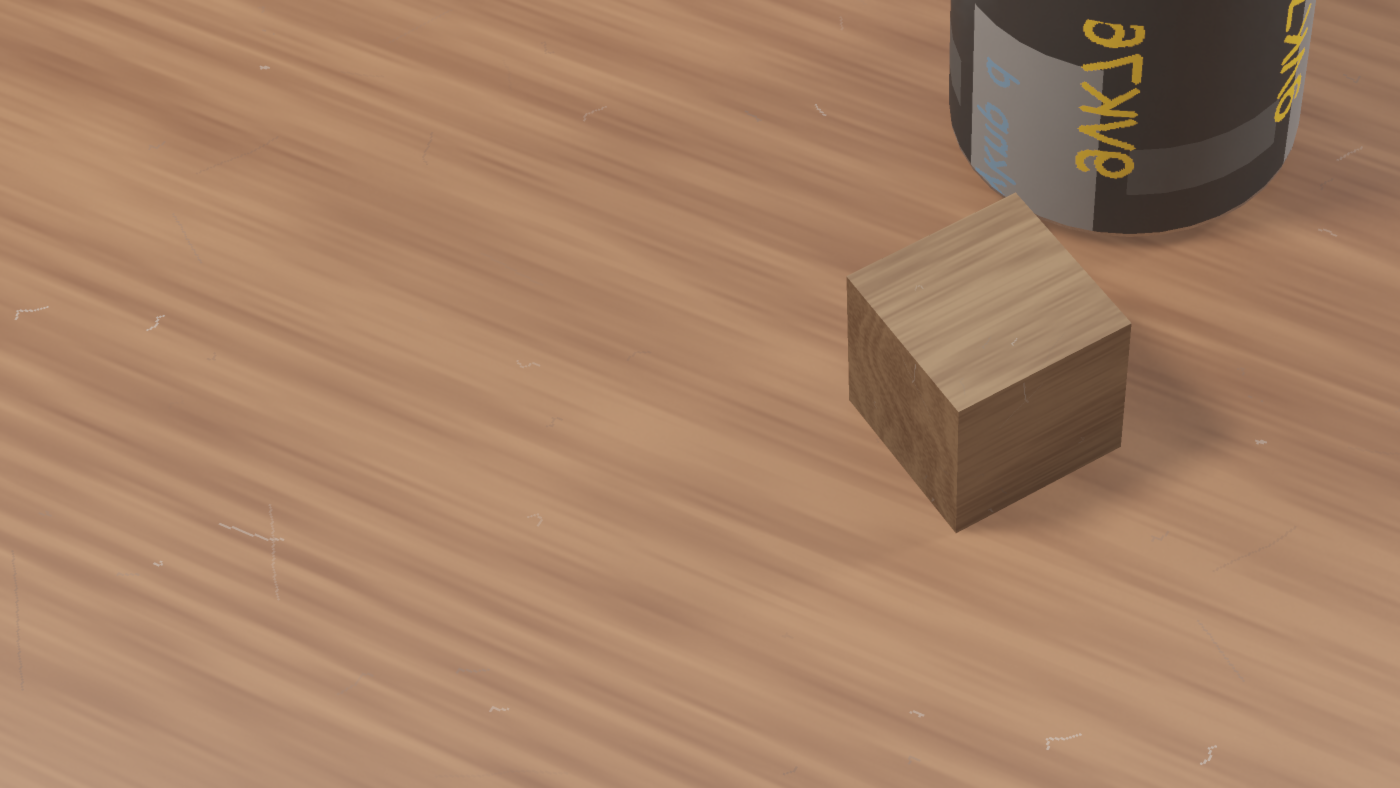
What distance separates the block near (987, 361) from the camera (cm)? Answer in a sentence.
From the viewpoint of this photo, the block near (987, 361) is 62.4 cm away.
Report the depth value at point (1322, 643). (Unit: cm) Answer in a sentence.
The z-distance from the camera to point (1322, 643) is 62.8 cm.
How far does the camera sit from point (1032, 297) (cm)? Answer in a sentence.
Along the camera's viewing axis, point (1032, 297) is 63.3 cm out.
